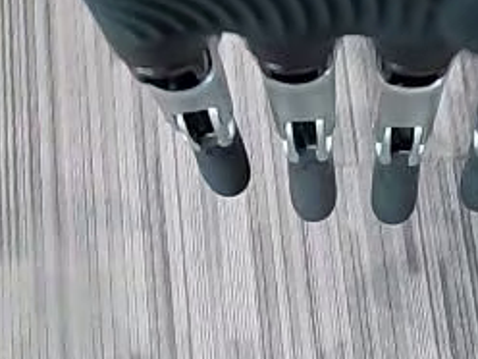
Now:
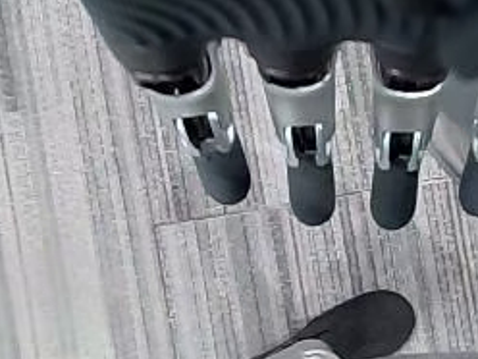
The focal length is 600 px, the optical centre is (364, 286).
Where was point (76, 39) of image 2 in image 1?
hidden
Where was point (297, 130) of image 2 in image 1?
on the gripper
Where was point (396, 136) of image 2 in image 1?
on the gripper
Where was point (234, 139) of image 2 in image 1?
on the gripper
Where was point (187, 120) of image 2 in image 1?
on the gripper
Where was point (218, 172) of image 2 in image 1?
on the gripper
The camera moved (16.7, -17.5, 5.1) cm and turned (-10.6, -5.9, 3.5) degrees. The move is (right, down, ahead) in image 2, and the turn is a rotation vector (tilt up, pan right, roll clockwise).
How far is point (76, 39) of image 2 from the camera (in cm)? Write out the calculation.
Same point in image 1: hidden, so can't triangulate
Depth by eye ≈ 53.1 cm
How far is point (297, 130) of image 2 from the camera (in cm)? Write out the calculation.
Same point in image 1: it moves with the camera, so can't triangulate
Depth by eye ≈ 16.0 cm
